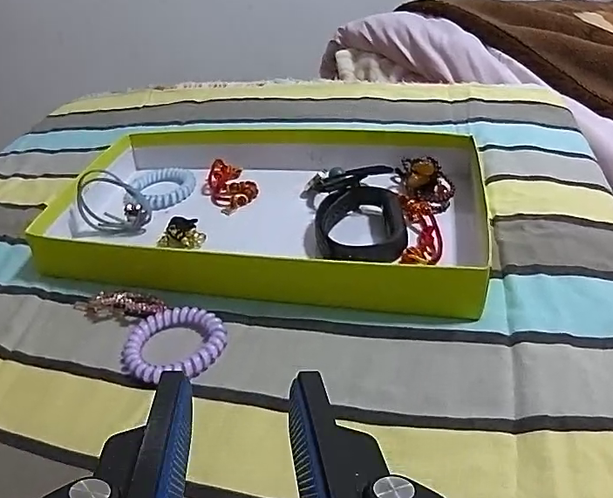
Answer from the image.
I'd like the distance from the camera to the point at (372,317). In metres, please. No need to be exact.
0.28 metres
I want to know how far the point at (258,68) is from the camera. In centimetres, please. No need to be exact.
148 centimetres
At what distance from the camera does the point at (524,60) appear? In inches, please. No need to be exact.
26 inches
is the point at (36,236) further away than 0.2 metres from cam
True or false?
True
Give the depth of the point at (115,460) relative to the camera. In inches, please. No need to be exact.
3 inches
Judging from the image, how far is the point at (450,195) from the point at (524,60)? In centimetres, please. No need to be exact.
43 centimetres
